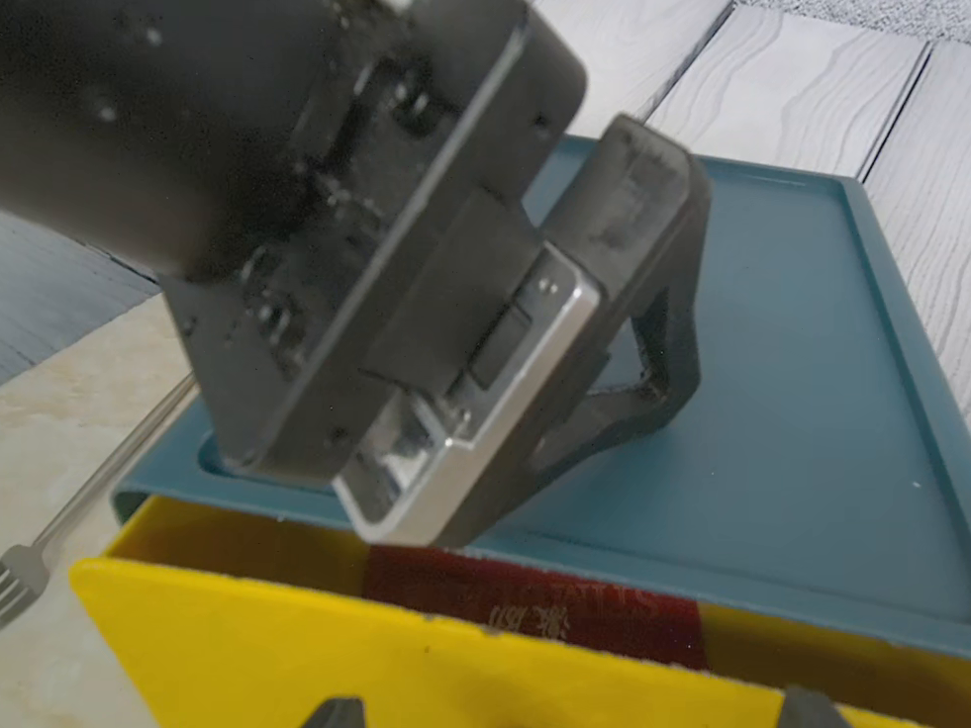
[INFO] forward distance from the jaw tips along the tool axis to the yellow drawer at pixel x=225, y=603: 2.6 centimetres
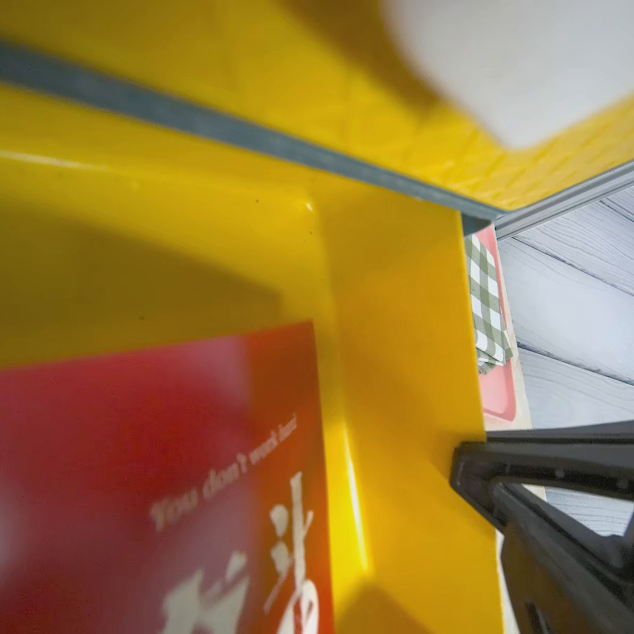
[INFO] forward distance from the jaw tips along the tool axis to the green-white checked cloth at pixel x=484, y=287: 38.8 centimetres
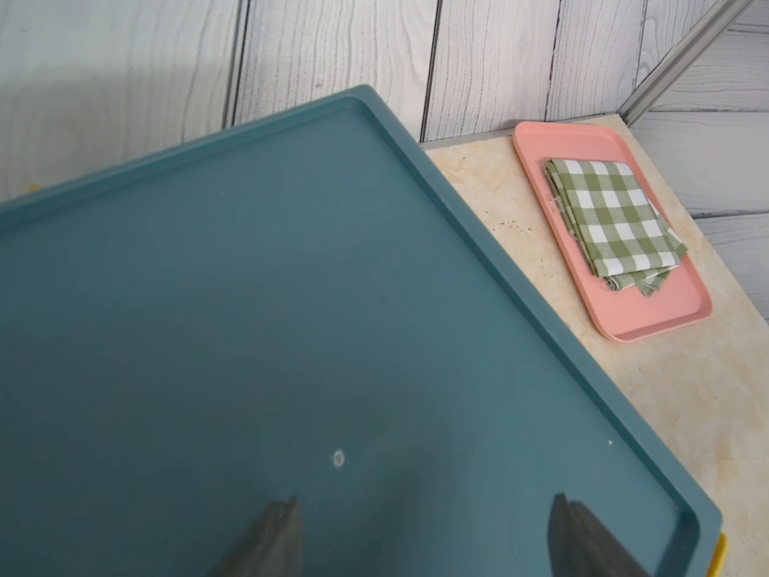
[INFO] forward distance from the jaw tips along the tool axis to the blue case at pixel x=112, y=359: 2.0 centimetres
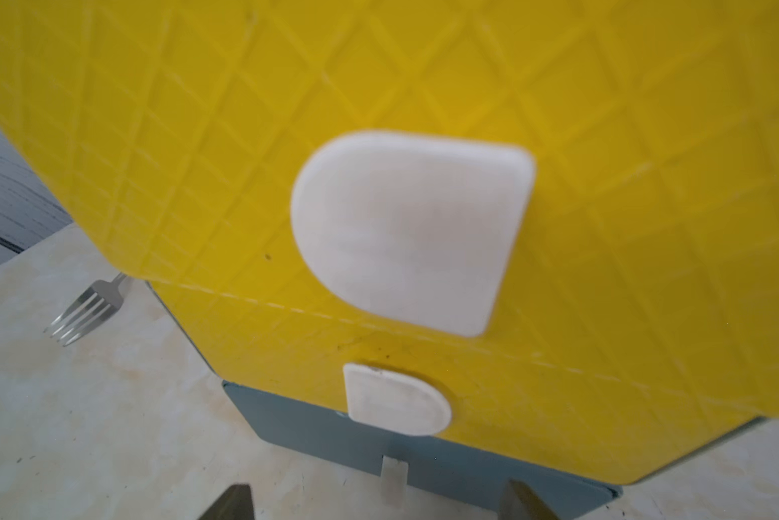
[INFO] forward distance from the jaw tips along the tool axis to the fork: 19.4 centimetres
